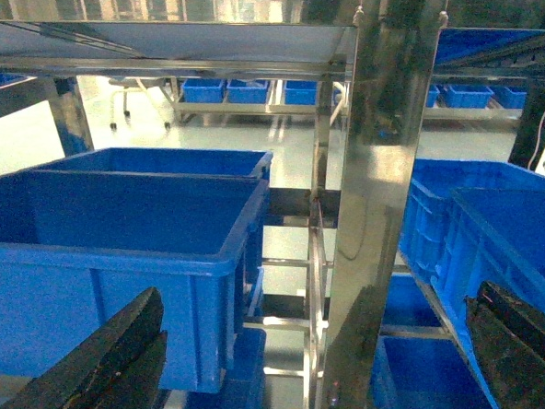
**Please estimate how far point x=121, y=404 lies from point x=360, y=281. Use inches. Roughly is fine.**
Around 7 in, point to point.

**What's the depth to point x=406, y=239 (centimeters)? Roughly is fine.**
I'd estimate 74 cm.

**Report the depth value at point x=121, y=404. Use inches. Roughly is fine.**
Roughly 3 in.

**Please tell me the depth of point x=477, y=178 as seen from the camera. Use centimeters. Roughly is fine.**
99 cm.

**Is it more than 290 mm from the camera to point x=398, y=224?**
No.

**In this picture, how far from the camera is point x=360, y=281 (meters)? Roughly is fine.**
Somewhere near 0.24 m.

